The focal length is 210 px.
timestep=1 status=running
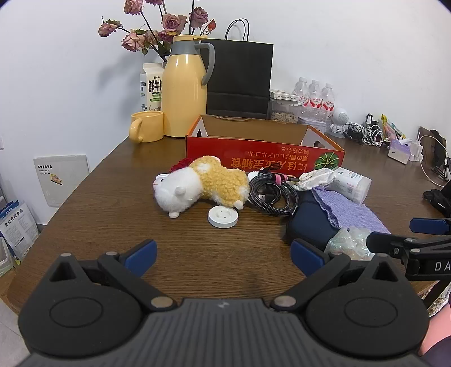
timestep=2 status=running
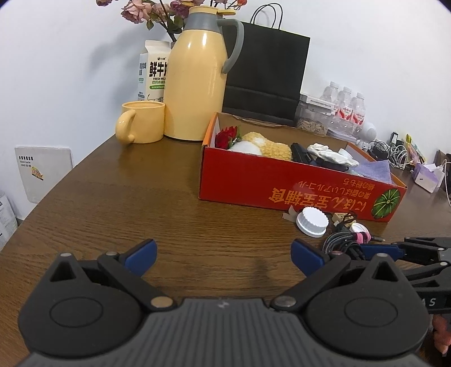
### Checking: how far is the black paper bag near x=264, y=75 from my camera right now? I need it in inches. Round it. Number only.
21

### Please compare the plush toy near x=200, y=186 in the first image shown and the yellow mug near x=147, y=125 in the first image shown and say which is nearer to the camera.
plush toy

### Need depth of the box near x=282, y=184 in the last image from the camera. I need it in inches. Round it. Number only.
10

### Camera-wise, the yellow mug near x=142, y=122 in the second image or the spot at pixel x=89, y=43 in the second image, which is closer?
yellow mug near x=142, y=122 in the second image

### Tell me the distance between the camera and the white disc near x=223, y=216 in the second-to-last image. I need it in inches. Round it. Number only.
11

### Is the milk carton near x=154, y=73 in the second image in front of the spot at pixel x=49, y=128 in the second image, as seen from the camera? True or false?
true

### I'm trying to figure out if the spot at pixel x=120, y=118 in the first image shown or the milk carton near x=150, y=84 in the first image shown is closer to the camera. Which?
milk carton near x=150, y=84 in the first image shown

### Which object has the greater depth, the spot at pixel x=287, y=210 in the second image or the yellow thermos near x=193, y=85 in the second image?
yellow thermos near x=193, y=85 in the second image

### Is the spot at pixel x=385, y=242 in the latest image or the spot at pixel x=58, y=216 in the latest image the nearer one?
spot at pixel x=58, y=216 in the latest image

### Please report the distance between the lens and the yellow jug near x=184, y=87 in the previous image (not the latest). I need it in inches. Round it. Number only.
21

